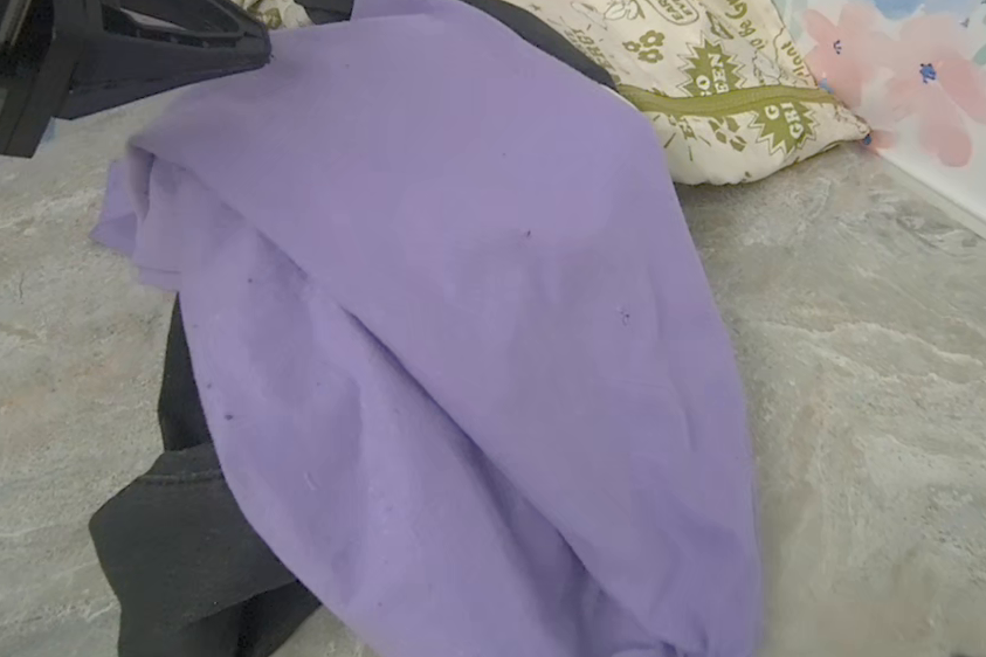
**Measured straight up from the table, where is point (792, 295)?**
0.0 cm

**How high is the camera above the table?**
38.0 cm

